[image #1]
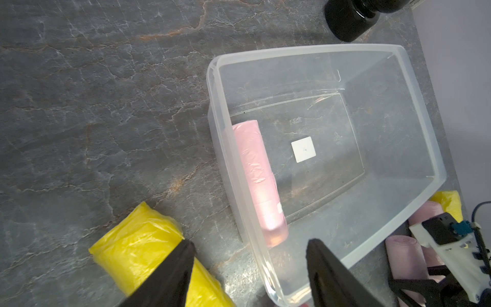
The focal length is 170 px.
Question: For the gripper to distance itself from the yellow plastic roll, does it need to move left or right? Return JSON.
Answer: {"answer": "right"}

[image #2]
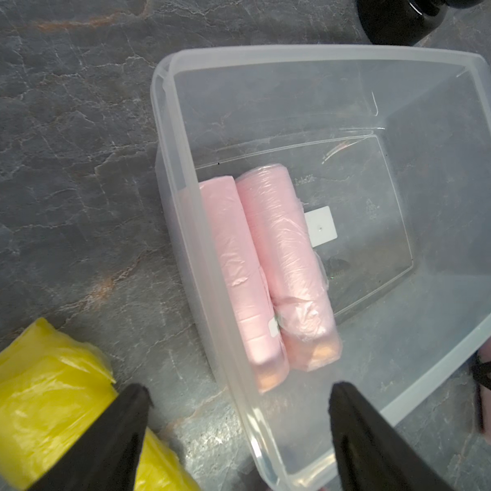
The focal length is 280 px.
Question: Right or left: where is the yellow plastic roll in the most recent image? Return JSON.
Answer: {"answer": "left"}

